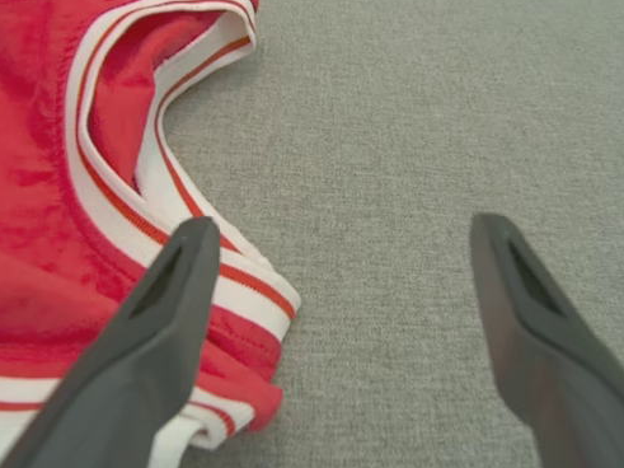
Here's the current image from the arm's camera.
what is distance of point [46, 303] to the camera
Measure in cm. 17.0 cm
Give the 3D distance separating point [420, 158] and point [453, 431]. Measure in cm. 11.4 cm
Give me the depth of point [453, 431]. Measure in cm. 17.6 cm
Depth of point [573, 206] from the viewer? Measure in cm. 24.4 cm
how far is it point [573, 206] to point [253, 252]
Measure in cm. 13.2 cm
